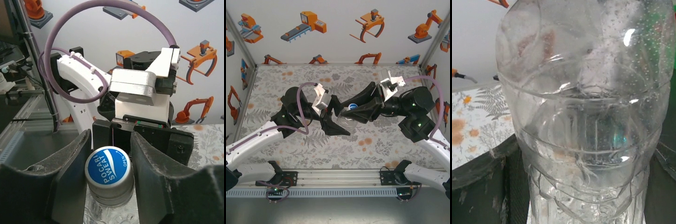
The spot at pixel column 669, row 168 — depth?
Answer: about 84 millimeters
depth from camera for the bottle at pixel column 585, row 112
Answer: about 73 millimeters
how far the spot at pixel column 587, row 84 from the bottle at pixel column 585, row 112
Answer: about 8 millimeters
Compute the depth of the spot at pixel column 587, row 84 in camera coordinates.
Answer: about 70 millimeters
